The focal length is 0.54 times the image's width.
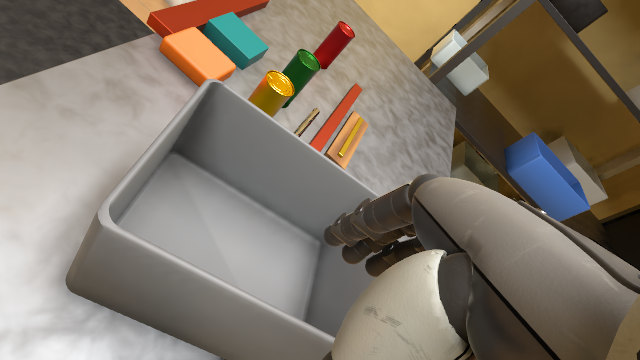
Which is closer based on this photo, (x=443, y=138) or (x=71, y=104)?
(x=71, y=104)

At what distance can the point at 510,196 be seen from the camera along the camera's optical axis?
334.4cm

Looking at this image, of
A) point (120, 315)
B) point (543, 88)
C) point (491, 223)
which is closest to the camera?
point (491, 223)

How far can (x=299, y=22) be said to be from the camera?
1.138m

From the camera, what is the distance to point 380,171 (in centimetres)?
97.1

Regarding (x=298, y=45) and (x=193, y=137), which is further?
(x=298, y=45)

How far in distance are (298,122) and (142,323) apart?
1.800 ft

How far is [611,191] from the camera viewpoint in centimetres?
301.0

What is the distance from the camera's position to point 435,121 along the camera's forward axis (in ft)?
4.732

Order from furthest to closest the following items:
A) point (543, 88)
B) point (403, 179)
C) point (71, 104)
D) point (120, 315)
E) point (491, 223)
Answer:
point (543, 88) > point (403, 179) > point (71, 104) > point (120, 315) > point (491, 223)

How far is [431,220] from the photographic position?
92 mm

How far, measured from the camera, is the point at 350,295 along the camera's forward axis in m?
0.504

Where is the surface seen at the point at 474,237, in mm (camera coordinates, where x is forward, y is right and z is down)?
(75, 33, 12)

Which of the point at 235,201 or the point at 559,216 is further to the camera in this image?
the point at 559,216

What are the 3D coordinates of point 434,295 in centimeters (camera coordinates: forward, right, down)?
(7.1, 2.3, 2.3)

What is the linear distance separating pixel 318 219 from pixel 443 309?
56.6 centimetres

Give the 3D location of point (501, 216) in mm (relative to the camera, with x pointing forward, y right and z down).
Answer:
(76, 39, 8)

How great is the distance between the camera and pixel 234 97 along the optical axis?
487 millimetres

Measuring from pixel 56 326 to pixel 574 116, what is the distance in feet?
11.101

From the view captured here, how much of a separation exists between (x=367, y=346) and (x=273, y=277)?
0.519 meters

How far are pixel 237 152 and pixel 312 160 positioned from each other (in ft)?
0.393

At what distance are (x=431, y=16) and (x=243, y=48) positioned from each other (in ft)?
7.860

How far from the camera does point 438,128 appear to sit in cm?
142.2
